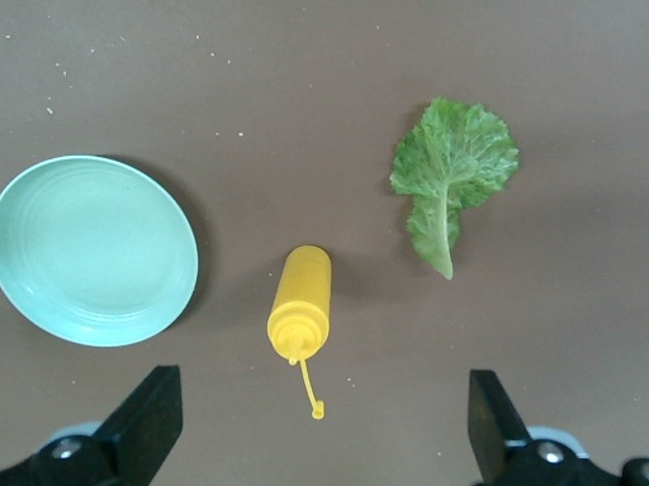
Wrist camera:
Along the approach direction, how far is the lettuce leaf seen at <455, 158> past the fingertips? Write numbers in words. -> Thirty-one centimetres.
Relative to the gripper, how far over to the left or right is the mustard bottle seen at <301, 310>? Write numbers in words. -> Three centimetres to the left.
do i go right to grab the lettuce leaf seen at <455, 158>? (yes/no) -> Yes.
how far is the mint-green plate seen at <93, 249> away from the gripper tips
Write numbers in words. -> Forty-two centimetres.
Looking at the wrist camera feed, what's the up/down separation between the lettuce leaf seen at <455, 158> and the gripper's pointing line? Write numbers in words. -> Seven centimetres up.
